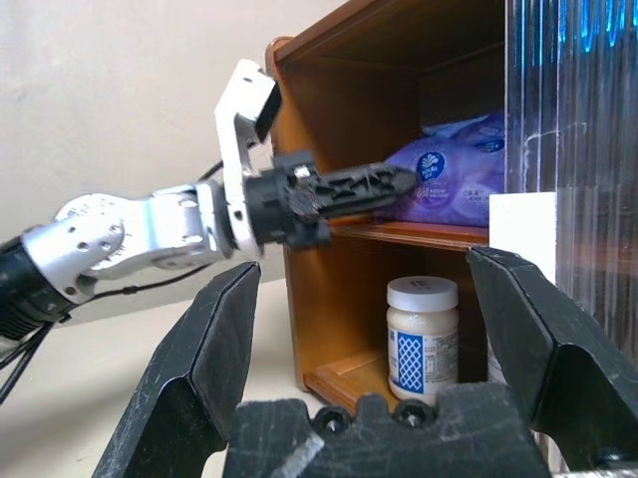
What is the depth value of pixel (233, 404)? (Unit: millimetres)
81 millimetres
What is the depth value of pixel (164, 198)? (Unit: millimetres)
255 millimetres
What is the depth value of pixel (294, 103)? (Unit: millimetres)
318 millimetres
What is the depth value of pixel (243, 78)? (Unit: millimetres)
261 millimetres
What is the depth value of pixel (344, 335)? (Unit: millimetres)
373 millimetres
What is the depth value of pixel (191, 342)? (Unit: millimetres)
72 millimetres
